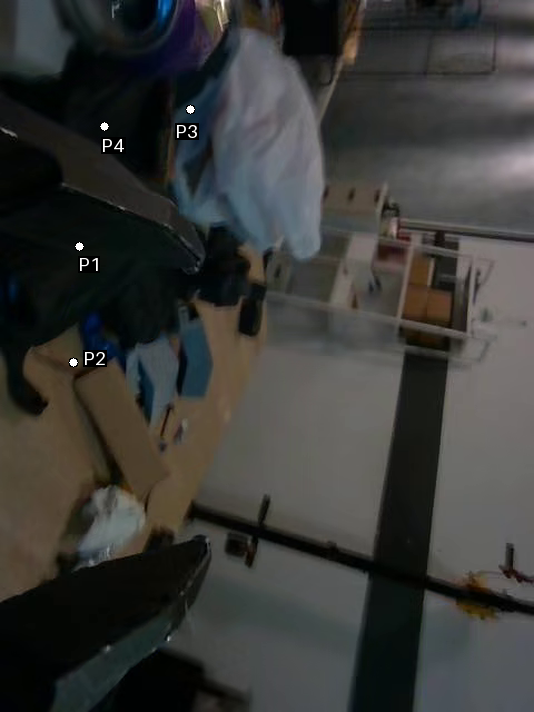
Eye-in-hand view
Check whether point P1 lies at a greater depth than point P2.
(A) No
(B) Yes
(A)
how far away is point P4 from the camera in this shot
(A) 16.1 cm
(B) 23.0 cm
(B)
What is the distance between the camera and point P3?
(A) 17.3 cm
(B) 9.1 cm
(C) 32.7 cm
(C)
